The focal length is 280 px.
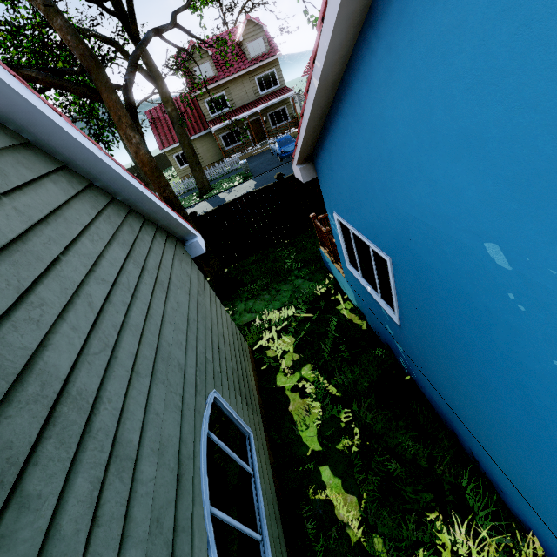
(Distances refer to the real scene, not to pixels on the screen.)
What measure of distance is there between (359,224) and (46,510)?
173 inches

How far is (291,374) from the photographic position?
6473mm

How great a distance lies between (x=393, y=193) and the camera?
3.03m

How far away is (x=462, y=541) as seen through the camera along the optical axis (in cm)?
362

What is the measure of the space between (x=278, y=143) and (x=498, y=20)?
2260cm

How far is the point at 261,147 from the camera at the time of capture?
86.3 ft

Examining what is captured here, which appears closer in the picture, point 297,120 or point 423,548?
point 423,548

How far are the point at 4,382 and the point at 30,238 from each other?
1.04 metres

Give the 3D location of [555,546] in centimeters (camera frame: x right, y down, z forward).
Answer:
(295, 285, 296)

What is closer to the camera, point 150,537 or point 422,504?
point 150,537

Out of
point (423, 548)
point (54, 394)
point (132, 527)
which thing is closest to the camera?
point (54, 394)

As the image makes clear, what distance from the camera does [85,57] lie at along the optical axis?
20.6 feet

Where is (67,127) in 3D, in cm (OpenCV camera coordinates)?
(-188, -134, 248)

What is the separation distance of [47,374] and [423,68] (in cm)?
312

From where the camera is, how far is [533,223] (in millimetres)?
1645

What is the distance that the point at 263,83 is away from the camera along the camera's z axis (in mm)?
25406

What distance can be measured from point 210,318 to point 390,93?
4124mm

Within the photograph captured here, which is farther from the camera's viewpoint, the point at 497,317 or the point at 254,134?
the point at 254,134

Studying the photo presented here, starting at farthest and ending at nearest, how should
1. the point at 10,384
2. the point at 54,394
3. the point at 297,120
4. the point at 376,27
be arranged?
1. the point at 297,120
2. the point at 376,27
3. the point at 54,394
4. the point at 10,384

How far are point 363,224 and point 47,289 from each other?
12.6 ft

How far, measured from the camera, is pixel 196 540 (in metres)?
2.21

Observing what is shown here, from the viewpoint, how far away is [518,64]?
54.0 inches

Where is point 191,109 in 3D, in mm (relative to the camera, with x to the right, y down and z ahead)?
(-3367, -6581, 10828)
